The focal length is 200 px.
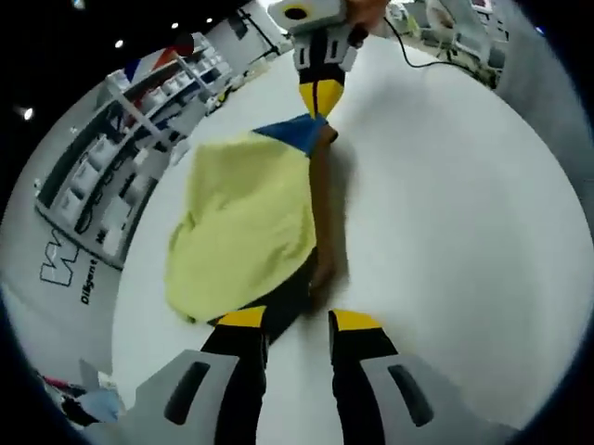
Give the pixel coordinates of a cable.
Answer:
[408, 61]

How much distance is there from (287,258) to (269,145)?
0.14 meters

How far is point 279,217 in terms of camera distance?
184 mm

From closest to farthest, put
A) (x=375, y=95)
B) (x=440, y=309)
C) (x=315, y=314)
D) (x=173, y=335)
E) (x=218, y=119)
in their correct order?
(x=440, y=309)
(x=315, y=314)
(x=173, y=335)
(x=375, y=95)
(x=218, y=119)

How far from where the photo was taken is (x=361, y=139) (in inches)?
7.99

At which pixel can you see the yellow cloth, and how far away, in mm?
[246, 218], 203 mm

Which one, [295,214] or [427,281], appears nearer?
[427,281]

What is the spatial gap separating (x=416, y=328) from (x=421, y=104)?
0.820 ft

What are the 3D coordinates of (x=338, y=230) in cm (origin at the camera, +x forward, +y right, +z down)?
(16.2, 3.1, 0.7)

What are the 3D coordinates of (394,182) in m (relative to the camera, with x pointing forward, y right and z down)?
(0.156, 0.082, -0.035)

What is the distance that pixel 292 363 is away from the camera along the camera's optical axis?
121 mm

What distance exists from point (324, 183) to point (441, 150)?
0.405 ft

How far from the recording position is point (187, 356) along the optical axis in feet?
0.17

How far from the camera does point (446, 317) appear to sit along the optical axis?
0.286 ft

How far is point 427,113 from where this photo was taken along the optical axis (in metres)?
0.17

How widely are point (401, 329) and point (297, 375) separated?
8.2 cm

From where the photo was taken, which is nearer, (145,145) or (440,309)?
(440,309)

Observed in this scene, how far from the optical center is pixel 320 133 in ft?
0.61

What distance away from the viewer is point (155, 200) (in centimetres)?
62.7
